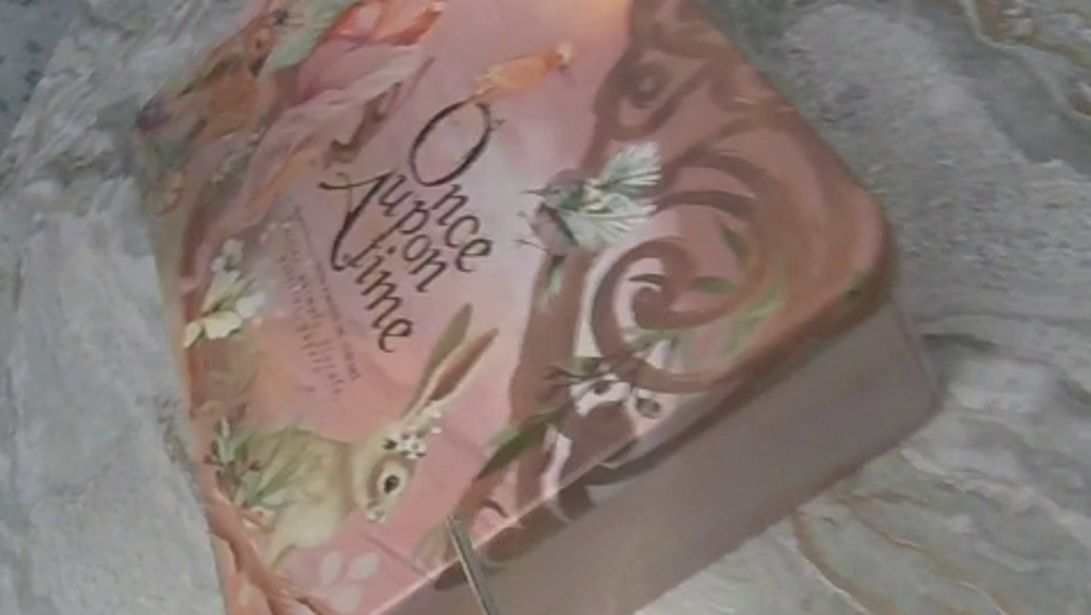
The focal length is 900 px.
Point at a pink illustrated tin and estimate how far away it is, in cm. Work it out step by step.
Pixel: (514, 261)
Edges: (195, 448), (763, 80)
Span in the image = sqrt((763 - 195)^2 + (448 - 80)^2) = 677 px
True span ≈ 17.7 cm
Distance = focal length * true span / span in the image = 900 * 17.7 / 677 = 23.5 cm
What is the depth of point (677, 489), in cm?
20.4
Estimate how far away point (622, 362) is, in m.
0.188
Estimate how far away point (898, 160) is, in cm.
26.6
